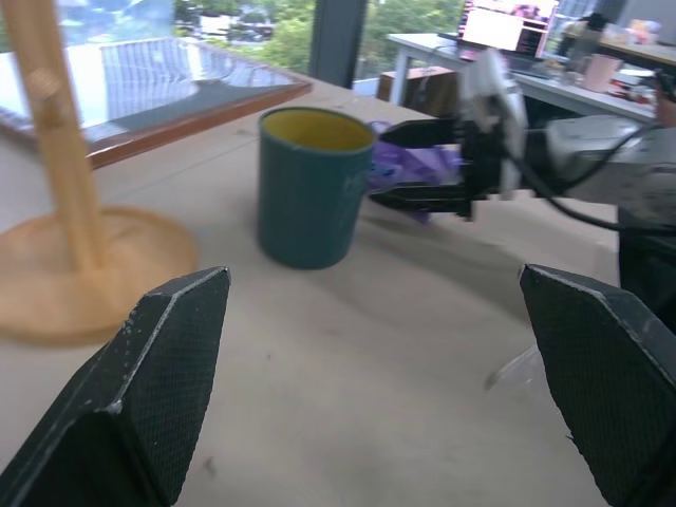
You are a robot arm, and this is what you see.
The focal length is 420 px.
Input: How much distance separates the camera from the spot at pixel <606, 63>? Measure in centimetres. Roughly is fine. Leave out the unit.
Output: 115
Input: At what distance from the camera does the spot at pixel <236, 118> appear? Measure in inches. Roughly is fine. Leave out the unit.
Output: 21
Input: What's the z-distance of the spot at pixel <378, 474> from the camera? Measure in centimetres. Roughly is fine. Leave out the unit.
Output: 19
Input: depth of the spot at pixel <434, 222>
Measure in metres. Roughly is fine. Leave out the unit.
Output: 0.38
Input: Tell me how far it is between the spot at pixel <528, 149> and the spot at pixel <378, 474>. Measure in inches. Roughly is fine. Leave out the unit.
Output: 10
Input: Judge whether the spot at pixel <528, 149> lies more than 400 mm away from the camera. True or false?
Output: False
